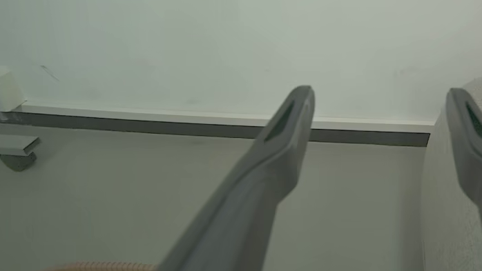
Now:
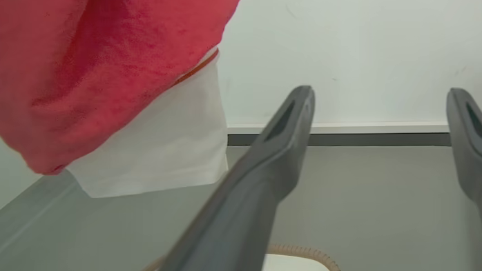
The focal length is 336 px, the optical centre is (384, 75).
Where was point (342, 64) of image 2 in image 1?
[279, 52]
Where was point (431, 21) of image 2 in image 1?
[380, 12]
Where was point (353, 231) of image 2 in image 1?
[277, 240]
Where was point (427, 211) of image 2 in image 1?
[361, 219]
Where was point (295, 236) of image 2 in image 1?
hidden
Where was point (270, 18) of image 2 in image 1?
out of view
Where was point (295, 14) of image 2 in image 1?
out of view
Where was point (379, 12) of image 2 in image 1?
out of view
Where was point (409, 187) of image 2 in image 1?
[345, 190]
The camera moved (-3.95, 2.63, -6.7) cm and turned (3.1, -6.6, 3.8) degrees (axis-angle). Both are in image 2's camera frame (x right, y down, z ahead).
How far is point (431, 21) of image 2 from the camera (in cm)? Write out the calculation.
In image 1: (380, 12)
Lens distortion: small
With the camera's turn undone = (380, 12) rotated by (-3.1, 6.6, -3.8) degrees = (415, 30)
Parallax in x = 415 - 431 = -16 px
Pixels from centre = 415 - 384 = 31 px
Depth = (focal length * move right - pixels from centre * move ahead) / parallax = (336 * (-3.95) - 31 * (-6.7)) / (-16) = (-1327.2 - (-207.7)) / (-16) = -1119.5 / (-16) = 70.0 cm
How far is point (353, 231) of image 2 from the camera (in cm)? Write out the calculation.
In image 1: (277, 240)
Lens distortion: small
With the camera's turn undone = (277, 240) rotated by (-3.1, 6.6, -3.8) degrees = (327, 264)
Parallax in y = 264 - 231 = 33 px
Pixels from centre = 264 - 75 = 189 px
Depth = (focal length * move down - pixels from centre * move ahead) / parallax = (336 * 2.63 - 189 * (-6.7)) / 33 = (883.68 - (-1266.3)) / 33 = 2149.98 / 33 = 65.2 cm
